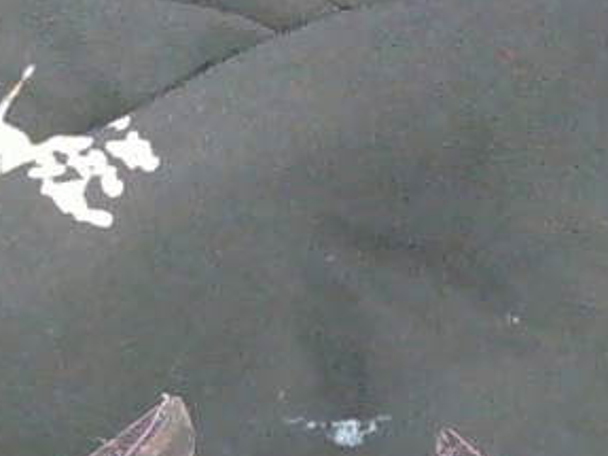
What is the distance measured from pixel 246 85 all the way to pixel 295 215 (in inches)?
1.28

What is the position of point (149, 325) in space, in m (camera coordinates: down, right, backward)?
(0.024, -0.038, -0.206)

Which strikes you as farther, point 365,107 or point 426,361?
point 426,361

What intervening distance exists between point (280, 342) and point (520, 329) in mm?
67

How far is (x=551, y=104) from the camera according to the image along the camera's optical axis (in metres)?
0.21

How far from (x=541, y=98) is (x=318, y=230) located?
63mm

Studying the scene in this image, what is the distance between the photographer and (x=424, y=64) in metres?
0.20

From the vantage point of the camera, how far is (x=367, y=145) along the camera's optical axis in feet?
0.67

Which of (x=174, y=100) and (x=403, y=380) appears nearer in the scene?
(x=174, y=100)

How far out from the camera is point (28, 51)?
0.21 m

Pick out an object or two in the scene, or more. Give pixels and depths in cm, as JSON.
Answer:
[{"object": "black cloth", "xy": [494, 208], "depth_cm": 21.3}]

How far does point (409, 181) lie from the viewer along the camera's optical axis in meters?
0.21

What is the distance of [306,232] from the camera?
0.21m

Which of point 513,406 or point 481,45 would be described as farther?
point 513,406

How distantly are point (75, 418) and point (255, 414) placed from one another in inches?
1.92

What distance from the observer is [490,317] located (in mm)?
226

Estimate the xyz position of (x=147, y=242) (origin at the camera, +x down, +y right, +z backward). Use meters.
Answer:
(0.004, -0.037, -0.201)

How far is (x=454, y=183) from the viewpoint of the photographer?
21.0 cm
